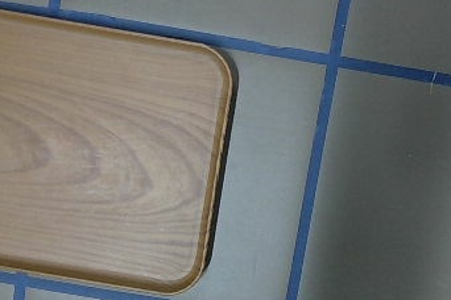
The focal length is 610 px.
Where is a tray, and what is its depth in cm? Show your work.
Location: (46, 148)
Opposite edges: (20, 268), (61, 22)
Span in pixels = √((61 − 20)² + (268 − 22)²) = 249 px
Actual span ≈ 22.1 cm
Depth = focal length × actual span / span in pixels = 610 × 22.1 / 249 = 54.1 cm
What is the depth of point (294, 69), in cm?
52.6
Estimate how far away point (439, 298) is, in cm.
55.0
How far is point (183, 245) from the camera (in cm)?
54.2
